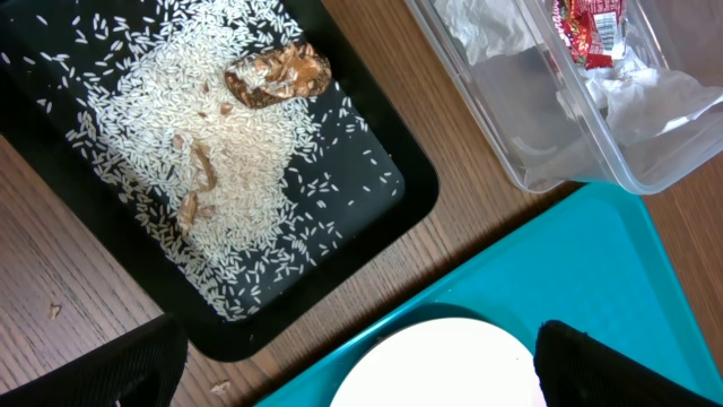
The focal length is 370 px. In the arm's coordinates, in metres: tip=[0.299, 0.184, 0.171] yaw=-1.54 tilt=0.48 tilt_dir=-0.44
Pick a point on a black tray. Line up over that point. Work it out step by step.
Black tray: pixel (229, 340)
Where the gripper would land: (306, 243)
Offset right in the picture ≈ -0.052 m
Offset up in the picture ≈ -0.061 m
Picture right, in the arm's axes = (cos(yaw), sin(yaw)) = (cos(-1.54), sin(-1.54)) = (0.031, -1.000)
Picture up, in the arm's axes = (-sin(yaw), cos(yaw)) = (1.000, 0.031)
Move = offset right · picture right + offset up · picture up = -0.052 · (0.031, -1.000) + (-0.061) · (1.000, 0.031) = (-0.063, 0.050) m
Goal = tip + move = (0.299, 0.184) + (-0.063, 0.050) = (0.236, 0.234) m
Length of the move = √((-0.063)² + 0.050²) = 0.080 m
Lined up already (within 0.02 m)? 0.080 ≥ 0.02, so no
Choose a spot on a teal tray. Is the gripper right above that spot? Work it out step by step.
Teal tray: pixel (578, 270)
Where the gripper would land: (306, 243)
Offset right in the picture ≈ 0.235 m
Offset up in the picture ≈ -0.029 m
Picture right, in the arm's axes = (cos(yaw), sin(yaw)) = (cos(-1.54), sin(-1.54)) = (0.031, -1.000)
Picture up, in the arm's axes = (-sin(yaw), cos(yaw)) = (1.000, 0.031)
Move = offset right · picture right + offset up · picture up = 0.235 · (0.031, -1.000) + (-0.029) · (1.000, 0.031) = (-0.022, -0.236) m
Goal = tip + move = (0.299, 0.184) + (-0.022, -0.236) = (0.277, -0.052) m
Length of the move = √((-0.022)² + (-0.236)²) = 0.237 m
Lined up (within 0.02 m)? 0.237 ≥ 0.02, so no
